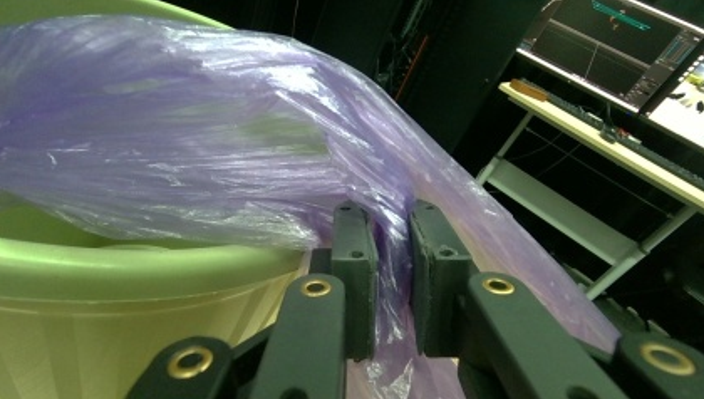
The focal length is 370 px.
Estimate depth: the spot at pixel [639, 299]. Report lengths in centimetres. Digits only. 176
From where this photo was taken, how far away is the spot at pixel [538, 37], in centimetres? Digits only. 159
Give the 3D distance separating the spot at pixel [538, 37] and the spot at pixel [639, 299]. Report lengths in centimetres. Digits only. 134
